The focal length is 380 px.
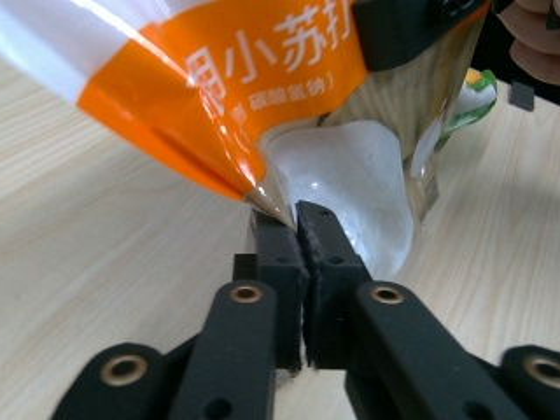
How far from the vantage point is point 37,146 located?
199mm

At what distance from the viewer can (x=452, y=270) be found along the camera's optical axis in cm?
20.4

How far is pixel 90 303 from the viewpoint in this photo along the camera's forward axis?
5.95 inches

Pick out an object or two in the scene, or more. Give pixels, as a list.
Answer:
- pouch [256,97]

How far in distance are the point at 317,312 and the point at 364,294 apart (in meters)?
0.01

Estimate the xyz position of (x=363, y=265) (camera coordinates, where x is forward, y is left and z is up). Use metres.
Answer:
(0.081, -0.017, -0.012)

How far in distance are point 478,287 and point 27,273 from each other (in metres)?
0.21

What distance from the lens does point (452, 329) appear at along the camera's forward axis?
0.591ft

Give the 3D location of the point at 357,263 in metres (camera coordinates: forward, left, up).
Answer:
(0.081, -0.016, -0.011)

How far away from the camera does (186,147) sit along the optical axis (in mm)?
74

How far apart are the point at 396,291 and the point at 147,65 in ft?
0.20

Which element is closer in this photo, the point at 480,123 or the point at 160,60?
the point at 160,60

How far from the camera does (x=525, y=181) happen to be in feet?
0.89

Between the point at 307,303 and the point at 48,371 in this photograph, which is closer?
the point at 307,303

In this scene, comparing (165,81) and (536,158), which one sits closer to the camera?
(165,81)

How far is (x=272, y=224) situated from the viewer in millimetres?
98

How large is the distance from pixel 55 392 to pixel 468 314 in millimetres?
180

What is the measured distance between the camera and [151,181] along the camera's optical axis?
0.20 meters
